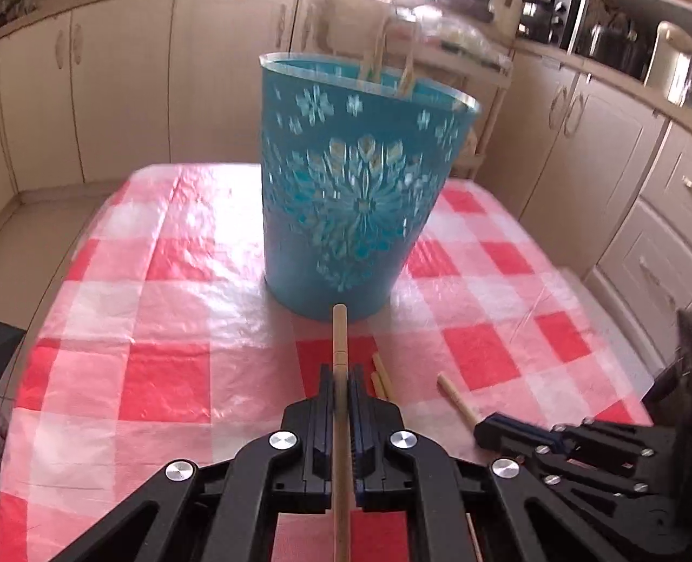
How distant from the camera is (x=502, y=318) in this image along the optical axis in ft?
0.893

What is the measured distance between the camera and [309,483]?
0.222 ft

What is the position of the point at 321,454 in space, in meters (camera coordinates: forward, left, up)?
(0.076, 0.006, -0.043)

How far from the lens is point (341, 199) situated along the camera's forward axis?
0.527 ft

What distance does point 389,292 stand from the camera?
249 mm

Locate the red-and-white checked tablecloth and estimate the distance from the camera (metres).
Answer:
(165, 317), 0.202 metres

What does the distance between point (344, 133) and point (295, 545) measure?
19.1 centimetres

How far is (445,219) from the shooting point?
0.378 m

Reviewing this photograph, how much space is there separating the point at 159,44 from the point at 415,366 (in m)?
1.097

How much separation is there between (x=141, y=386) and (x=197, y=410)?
38 millimetres

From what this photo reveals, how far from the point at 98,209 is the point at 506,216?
123.4 centimetres

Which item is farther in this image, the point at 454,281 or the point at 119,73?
the point at 119,73

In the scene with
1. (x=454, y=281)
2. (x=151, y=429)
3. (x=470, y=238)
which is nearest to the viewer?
(x=151, y=429)

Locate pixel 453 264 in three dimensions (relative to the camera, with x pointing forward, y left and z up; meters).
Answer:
(0.314, -0.105, 0.016)

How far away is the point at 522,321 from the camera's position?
274 mm

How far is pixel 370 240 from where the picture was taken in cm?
18.1

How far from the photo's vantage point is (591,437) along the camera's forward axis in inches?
5.28

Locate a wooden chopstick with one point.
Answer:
(341, 350)

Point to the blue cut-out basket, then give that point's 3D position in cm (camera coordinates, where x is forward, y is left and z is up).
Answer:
(360, 182), at (15.3, -0.7, 4.7)

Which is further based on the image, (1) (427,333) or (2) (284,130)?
(1) (427,333)
